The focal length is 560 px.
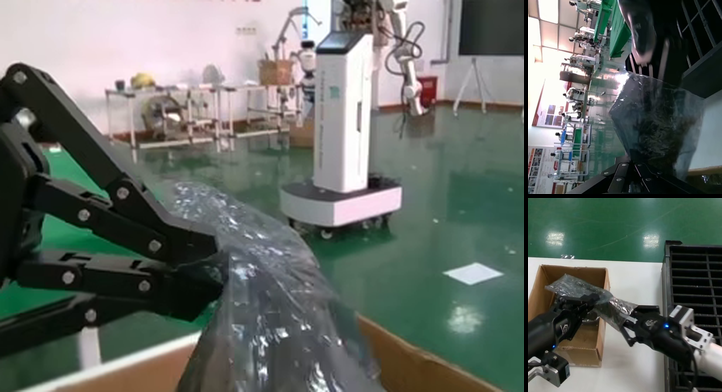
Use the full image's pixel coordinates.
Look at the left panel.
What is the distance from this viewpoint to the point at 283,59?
5690 mm

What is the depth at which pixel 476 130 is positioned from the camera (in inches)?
237.78

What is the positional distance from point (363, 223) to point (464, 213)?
0.722 m

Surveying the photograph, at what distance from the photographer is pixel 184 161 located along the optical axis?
5.036 meters

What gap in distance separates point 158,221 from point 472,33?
7.250m

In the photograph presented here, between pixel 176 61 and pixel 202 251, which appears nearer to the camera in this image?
pixel 202 251

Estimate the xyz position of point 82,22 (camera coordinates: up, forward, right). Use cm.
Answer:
(161.9, 516.9, -166.4)

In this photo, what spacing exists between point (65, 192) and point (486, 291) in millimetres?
2640

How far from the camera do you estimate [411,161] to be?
4.903m

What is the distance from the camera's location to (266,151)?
5.359 metres

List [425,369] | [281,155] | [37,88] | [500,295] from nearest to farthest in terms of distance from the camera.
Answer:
[37,88], [425,369], [500,295], [281,155]

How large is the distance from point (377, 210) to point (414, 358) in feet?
9.443

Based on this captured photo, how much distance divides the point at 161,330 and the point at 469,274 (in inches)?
60.18

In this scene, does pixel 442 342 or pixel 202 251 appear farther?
pixel 442 342

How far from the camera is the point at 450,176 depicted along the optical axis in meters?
4.415

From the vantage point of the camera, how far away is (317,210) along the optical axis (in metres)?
3.150

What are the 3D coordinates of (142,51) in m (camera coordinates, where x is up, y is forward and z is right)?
(1.422, 5.475, -1.178)

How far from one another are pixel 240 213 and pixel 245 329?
7.5cm

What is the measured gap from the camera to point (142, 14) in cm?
540.7

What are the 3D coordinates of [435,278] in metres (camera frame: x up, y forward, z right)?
(-0.406, 2.694, 0.852)

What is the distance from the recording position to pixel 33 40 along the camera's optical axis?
5.016 m

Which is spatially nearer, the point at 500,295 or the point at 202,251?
the point at 202,251

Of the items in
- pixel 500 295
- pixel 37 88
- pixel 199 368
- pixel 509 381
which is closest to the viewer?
pixel 199 368
